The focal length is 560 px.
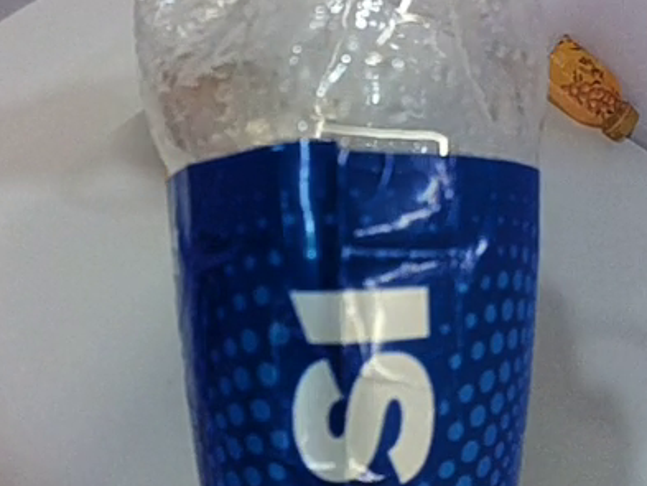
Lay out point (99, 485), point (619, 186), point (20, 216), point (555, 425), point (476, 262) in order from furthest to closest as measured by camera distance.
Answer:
point (619, 186)
point (20, 216)
point (555, 425)
point (99, 485)
point (476, 262)

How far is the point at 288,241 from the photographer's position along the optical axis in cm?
4.8

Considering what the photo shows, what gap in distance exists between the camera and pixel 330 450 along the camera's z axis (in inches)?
1.85

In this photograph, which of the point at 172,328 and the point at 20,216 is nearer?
the point at 172,328

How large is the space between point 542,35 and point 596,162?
15.0cm

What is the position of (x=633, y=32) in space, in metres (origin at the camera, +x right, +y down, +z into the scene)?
(0.303, -0.206, 0.467)

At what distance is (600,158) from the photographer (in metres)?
0.510

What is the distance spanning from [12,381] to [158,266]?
0.461ft

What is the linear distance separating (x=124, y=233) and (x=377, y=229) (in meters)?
0.409

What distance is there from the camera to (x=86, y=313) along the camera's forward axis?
38.4 cm

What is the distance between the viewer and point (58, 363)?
0.361 m

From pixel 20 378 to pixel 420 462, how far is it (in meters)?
0.384

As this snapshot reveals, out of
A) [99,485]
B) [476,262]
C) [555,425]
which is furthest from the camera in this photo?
[555,425]

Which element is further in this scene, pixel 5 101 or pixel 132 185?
pixel 5 101

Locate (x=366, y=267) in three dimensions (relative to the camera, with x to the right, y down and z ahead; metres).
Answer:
(0.004, 0.002, 0.047)

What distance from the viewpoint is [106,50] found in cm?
54.1

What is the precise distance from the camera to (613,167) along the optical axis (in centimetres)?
50.5

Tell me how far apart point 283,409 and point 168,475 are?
326 millimetres

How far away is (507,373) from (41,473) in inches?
14.30

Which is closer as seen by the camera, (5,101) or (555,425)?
(555,425)

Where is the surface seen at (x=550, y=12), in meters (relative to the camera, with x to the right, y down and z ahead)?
(0.234, -0.238, 0.514)

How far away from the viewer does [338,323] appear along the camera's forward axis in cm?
4.7

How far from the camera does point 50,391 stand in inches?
13.77
